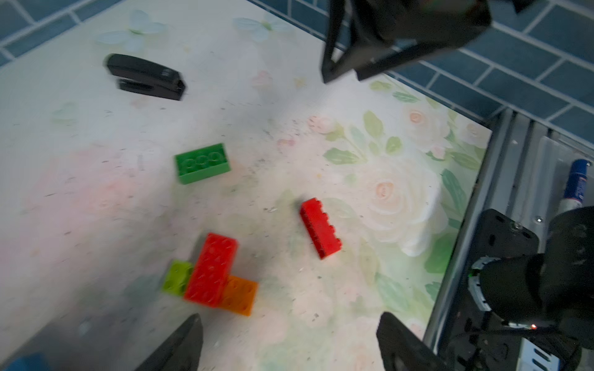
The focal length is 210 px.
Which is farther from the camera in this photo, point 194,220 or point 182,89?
point 182,89

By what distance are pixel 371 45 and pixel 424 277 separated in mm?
254

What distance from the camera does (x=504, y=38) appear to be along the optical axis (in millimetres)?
310

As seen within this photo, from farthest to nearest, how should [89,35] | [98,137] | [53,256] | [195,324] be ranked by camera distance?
1. [89,35]
2. [98,137]
3. [53,256]
4. [195,324]

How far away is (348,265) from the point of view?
0.828 ft

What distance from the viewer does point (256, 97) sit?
13.33 inches

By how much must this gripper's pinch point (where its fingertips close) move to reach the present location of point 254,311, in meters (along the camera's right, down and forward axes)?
(-0.039, 0.065, 0.132)

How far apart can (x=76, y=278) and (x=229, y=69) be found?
34.3 centimetres

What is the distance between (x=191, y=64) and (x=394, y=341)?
438 mm

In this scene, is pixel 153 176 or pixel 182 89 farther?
pixel 182 89

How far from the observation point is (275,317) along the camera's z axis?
227 millimetres

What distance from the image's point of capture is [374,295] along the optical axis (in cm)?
24.2

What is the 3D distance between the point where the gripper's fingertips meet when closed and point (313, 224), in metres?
0.151

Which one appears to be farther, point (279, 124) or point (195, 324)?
point (279, 124)

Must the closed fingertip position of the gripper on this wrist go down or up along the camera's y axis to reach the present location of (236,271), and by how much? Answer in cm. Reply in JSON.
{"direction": "down", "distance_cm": 2.9}

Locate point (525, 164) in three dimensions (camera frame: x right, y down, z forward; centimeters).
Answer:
(36.7, -5.1, 32.5)

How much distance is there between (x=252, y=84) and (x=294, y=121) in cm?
9.8

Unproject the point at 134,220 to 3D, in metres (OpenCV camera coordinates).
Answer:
(-0.190, 0.025, 0.255)

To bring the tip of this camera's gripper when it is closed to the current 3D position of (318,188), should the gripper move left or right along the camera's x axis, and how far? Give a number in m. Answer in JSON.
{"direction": "right", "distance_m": 0.038}

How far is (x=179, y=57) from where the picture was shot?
0.360m

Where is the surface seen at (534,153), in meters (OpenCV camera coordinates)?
(0.392, -0.069, 0.334)

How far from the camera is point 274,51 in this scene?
1.261 ft

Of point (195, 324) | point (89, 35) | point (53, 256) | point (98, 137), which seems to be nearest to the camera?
point (195, 324)

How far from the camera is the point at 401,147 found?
12.79 inches

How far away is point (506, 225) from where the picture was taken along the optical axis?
0.910ft

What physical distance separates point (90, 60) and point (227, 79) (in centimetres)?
22.8

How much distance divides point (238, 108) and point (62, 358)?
0.337 m
